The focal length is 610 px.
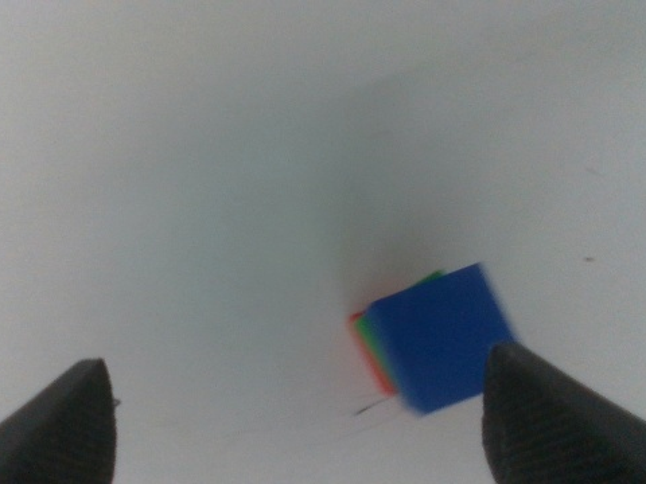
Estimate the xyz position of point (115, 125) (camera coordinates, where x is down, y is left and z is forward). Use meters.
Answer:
(-0.083, 0.149, 0.430)

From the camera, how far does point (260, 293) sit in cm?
40.1

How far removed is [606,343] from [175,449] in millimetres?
278

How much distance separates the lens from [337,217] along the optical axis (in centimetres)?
41.2

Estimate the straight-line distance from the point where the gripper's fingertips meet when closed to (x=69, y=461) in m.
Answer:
0.045

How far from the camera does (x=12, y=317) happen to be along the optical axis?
40.2 cm

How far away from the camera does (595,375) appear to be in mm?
388

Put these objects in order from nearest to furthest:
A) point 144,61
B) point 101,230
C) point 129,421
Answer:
1. point 129,421
2. point 101,230
3. point 144,61

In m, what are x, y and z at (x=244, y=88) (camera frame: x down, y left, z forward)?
(-0.110, 0.056, 0.434)

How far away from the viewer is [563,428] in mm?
91

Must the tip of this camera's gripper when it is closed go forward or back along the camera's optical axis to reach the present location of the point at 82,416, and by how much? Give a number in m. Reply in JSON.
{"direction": "back", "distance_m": 0.020}

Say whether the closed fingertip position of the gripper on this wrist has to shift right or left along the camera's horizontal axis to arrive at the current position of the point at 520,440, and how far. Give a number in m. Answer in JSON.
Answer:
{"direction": "right", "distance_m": 0.036}

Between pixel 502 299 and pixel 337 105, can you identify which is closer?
pixel 502 299

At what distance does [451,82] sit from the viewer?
431 millimetres

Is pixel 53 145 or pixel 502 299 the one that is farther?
pixel 53 145

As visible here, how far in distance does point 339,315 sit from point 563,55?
0.237 m

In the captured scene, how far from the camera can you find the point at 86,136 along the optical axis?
16.87 inches

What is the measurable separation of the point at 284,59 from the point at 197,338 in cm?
20.6

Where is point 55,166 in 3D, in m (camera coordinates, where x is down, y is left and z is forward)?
(-0.054, 0.189, 0.424)

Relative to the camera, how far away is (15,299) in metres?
0.404

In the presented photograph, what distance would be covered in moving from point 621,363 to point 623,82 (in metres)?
0.189

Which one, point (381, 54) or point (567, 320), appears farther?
point (381, 54)

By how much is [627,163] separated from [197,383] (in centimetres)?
31.8

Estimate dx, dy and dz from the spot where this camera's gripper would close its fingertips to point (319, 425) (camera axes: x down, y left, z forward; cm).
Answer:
(8.6, 0.0, 26.3)

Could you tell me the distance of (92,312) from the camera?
40.1 cm

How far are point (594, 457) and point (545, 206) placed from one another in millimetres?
349

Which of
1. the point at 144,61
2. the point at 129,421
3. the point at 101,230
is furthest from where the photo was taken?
the point at 144,61
